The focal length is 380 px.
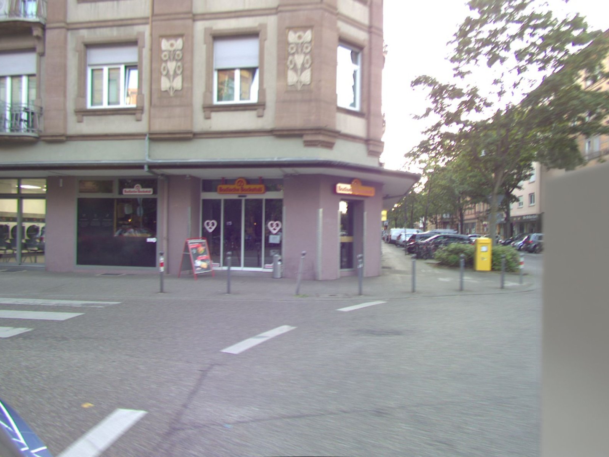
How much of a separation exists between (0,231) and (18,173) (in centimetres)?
298

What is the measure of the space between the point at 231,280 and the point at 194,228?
2414 mm

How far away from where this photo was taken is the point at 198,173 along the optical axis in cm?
1118

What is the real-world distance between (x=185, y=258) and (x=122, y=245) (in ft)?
8.30

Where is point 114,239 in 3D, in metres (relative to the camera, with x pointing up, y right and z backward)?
(-0.34, -5.86, -11.82)

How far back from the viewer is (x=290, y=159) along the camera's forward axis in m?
11.0

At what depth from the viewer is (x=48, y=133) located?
12183 millimetres

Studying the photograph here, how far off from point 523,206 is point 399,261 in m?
40.3

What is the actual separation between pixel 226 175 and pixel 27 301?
5.77 metres

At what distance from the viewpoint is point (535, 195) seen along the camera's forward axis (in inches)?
1837

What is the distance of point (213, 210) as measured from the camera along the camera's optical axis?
18341 mm

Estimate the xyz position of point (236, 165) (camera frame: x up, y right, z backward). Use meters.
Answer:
(1.62, -1.79, -10.06)

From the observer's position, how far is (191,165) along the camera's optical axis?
10323mm

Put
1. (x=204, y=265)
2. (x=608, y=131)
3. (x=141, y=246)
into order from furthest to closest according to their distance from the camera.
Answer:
(x=608, y=131) → (x=141, y=246) → (x=204, y=265)

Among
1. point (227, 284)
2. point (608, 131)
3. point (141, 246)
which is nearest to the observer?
point (227, 284)

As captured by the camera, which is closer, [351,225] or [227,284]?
[227,284]

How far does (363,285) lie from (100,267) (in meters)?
8.12

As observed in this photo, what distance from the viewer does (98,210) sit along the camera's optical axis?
39.0 ft

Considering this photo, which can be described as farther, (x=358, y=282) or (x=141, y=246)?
(x=141, y=246)

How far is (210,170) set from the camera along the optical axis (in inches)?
412

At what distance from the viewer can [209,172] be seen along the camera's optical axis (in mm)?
10946

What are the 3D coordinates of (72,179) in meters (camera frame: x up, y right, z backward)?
(1.51, -7.31, -12.05)

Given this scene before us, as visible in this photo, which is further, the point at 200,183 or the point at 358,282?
the point at 200,183
